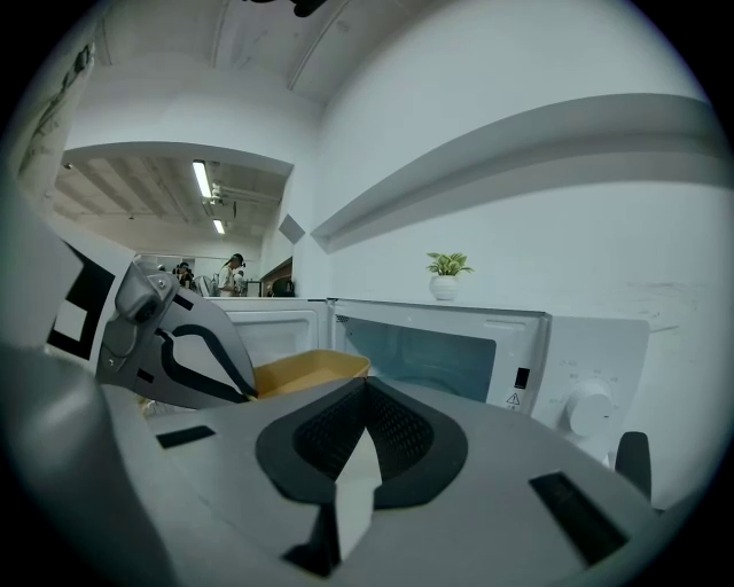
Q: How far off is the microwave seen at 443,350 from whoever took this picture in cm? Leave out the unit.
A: 44.6
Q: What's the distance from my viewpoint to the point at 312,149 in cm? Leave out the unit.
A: 135.4
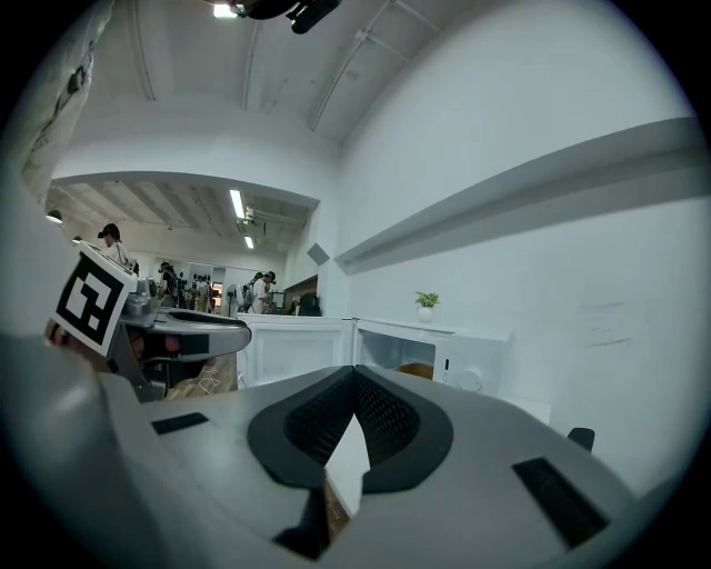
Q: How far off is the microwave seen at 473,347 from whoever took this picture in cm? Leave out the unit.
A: 23.6
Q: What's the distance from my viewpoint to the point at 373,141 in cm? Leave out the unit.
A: 118.0
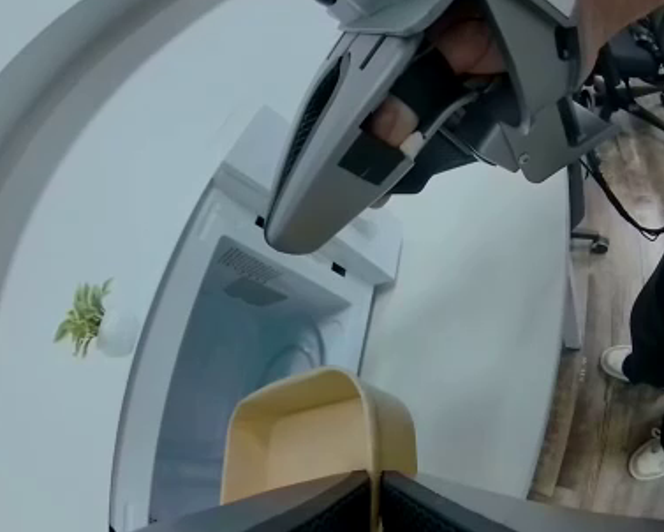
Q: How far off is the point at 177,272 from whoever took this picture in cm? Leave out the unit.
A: 22.1
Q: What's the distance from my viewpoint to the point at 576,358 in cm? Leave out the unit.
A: 55.6
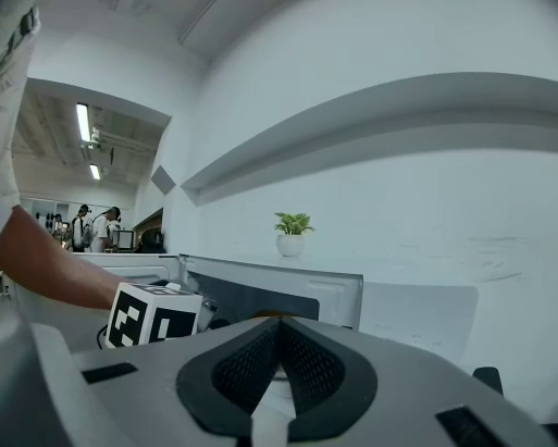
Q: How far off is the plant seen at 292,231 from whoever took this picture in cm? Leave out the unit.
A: 33.0
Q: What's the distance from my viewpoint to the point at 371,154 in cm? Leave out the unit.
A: 50.0
